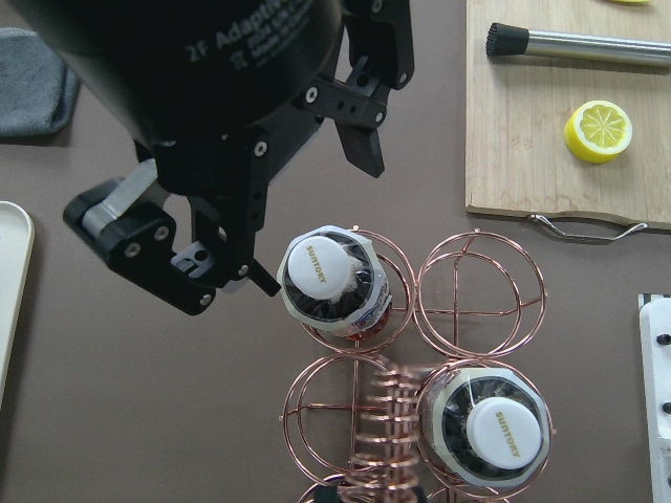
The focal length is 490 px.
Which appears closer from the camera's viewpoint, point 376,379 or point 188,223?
point 376,379

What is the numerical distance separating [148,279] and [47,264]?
0.364 metres

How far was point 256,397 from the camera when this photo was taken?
435mm

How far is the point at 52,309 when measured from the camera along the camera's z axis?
44.9cm

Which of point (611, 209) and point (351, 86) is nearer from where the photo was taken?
point (351, 86)

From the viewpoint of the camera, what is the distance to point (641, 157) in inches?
19.53

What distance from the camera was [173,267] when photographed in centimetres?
16.9

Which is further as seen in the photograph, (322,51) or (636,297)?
(636,297)

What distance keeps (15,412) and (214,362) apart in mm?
177

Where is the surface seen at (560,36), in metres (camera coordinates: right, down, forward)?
(0.237, -0.230, 0.513)

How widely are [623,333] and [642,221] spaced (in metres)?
0.113

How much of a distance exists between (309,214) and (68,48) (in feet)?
1.235

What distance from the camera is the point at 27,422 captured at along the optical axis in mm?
424

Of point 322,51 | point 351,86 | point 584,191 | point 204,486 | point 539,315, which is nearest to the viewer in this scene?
point 322,51

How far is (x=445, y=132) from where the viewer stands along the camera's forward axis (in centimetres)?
51.0

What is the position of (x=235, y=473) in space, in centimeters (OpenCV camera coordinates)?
(-8.6, 18.8, 41.9)

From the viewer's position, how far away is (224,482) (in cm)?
41.6

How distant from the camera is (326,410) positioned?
1.426 feet

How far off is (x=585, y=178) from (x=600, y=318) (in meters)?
0.139

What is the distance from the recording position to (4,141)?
1.616 ft

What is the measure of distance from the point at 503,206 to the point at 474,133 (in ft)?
0.279

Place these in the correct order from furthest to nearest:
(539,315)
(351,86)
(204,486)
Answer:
1. (539,315)
2. (204,486)
3. (351,86)

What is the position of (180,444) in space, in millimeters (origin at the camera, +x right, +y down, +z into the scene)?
(-135, 166, 423)
